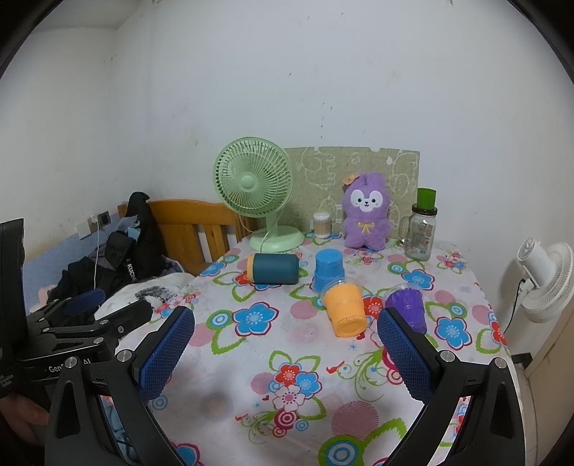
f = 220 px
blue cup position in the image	<327, 269>
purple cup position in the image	<408, 308>
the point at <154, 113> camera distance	762 mm
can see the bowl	no
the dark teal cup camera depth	474 mm
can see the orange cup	yes
